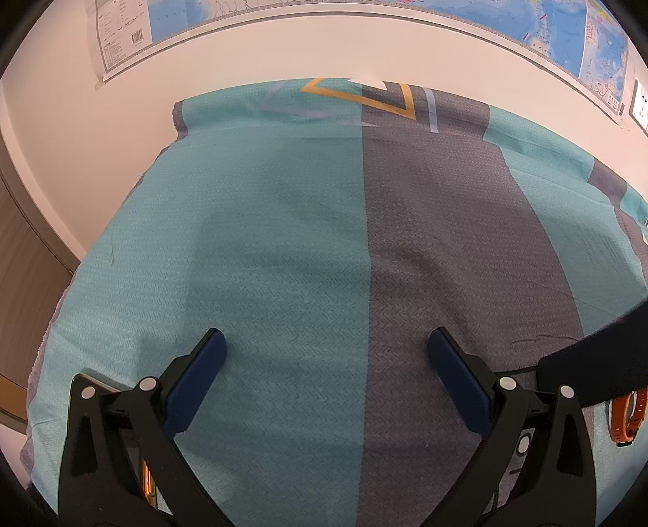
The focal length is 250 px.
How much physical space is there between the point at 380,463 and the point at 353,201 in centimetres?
15.8

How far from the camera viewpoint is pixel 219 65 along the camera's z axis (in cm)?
23.8

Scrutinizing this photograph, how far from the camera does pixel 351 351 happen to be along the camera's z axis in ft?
0.365

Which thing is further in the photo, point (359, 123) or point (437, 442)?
point (359, 123)

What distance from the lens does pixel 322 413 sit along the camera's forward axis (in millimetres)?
94

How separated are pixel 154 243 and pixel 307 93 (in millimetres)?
239

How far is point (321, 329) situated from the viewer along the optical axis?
11.8 cm

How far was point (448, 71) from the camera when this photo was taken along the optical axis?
21.6cm

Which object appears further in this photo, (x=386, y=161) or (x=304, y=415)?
(x=386, y=161)

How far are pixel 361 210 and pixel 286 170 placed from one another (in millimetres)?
77

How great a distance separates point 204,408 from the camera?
0.304 ft

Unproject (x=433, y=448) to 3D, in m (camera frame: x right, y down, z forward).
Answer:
(0.048, 0.083, 0.081)

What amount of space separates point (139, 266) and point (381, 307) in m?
0.163

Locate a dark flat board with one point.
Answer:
(599, 364)

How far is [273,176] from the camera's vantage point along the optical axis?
0.193 metres

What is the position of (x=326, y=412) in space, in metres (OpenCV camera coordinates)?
(0.000, 0.066, 0.095)

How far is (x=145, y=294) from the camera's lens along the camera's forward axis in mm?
127

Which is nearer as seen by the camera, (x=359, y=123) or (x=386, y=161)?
(x=386, y=161)

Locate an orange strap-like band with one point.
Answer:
[626, 421]
